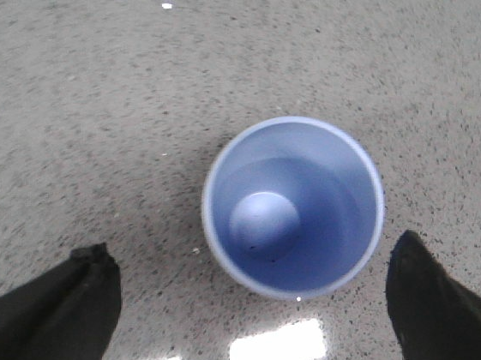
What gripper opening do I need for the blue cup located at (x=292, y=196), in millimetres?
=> 78 millimetres.
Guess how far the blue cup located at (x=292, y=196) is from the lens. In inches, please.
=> 11.0 inches.
